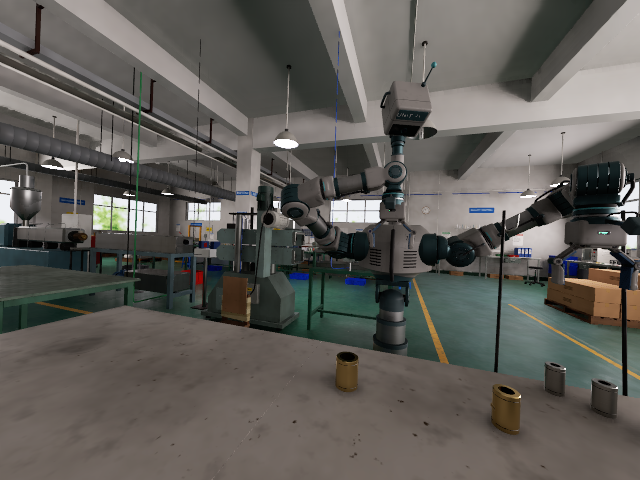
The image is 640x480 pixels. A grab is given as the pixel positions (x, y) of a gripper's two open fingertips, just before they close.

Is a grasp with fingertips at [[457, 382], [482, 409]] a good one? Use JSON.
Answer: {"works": false, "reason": "misses"}

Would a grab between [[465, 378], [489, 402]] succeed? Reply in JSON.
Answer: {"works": false, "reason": "finger_hits_object"}

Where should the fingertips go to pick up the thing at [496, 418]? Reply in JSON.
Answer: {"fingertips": [[485, 398], [527, 414]]}

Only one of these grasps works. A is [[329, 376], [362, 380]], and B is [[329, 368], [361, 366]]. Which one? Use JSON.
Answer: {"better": "B", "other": "slips"}

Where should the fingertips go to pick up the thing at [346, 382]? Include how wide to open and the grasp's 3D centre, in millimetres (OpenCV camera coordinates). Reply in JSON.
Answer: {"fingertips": [[331, 368], [362, 371]], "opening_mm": 74, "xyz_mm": [64, 311, 572]}

